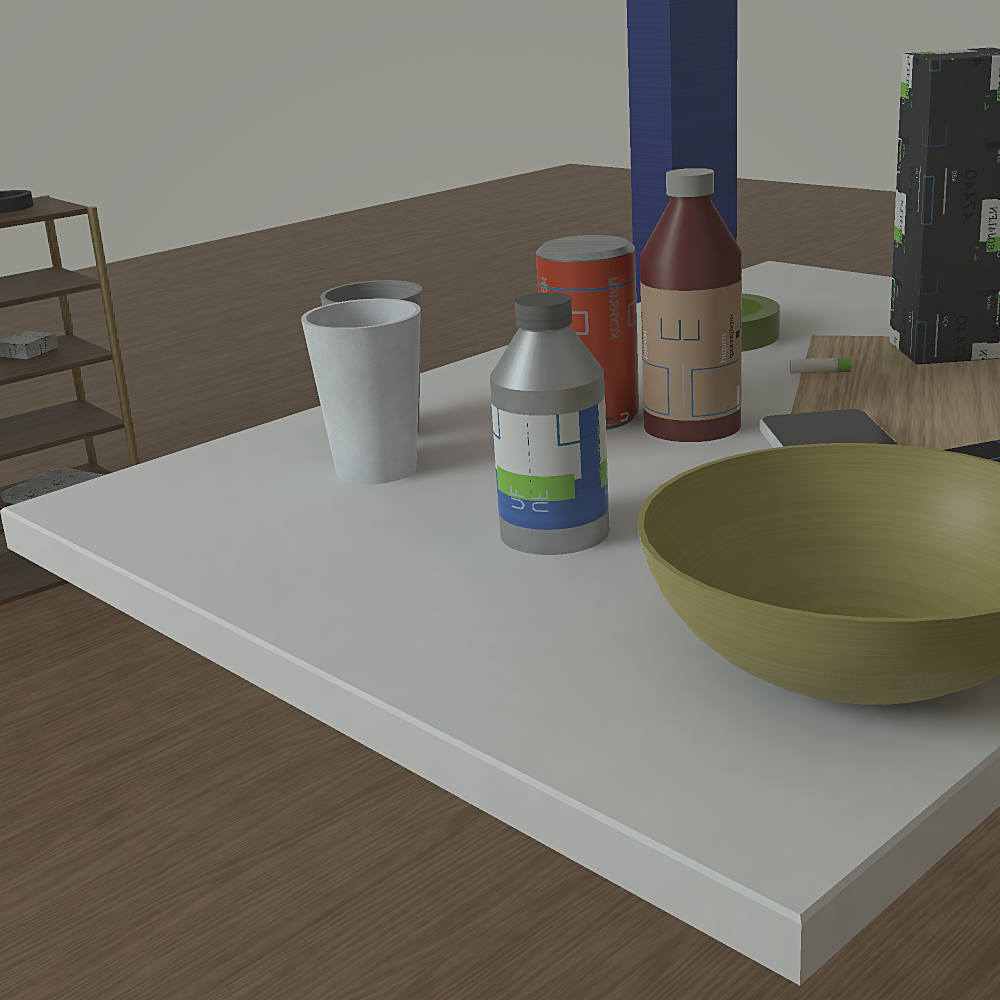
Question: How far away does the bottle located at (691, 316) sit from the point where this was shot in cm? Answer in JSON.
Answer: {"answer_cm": 88.0}

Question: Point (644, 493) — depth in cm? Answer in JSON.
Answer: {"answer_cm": 83.3}

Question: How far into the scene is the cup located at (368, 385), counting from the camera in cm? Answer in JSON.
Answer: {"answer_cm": 84.3}

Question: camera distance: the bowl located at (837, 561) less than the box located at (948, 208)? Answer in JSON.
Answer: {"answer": true}

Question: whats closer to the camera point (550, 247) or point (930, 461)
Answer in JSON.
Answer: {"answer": "point (930, 461)"}

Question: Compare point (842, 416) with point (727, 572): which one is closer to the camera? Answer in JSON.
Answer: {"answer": "point (727, 572)"}

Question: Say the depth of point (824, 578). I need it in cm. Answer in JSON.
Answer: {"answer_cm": 68.6}

